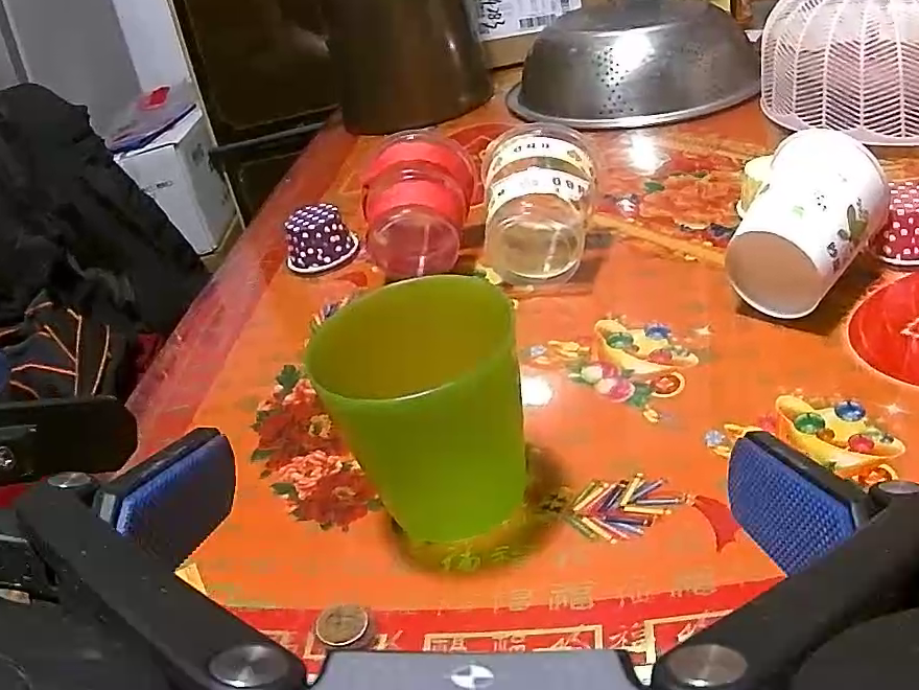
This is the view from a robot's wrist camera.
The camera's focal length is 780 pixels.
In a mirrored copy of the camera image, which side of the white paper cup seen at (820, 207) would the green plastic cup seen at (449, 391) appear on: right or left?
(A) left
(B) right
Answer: B
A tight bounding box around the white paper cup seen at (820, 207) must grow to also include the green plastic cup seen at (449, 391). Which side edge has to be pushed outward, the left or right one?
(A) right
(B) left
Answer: B
